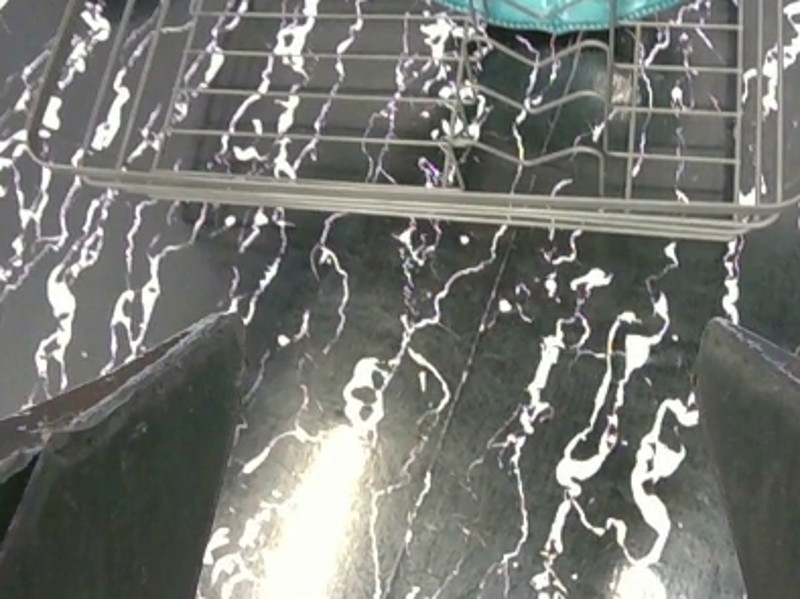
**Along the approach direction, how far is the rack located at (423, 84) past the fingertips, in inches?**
13.3

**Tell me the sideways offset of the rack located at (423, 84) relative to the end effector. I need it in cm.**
left 2.9

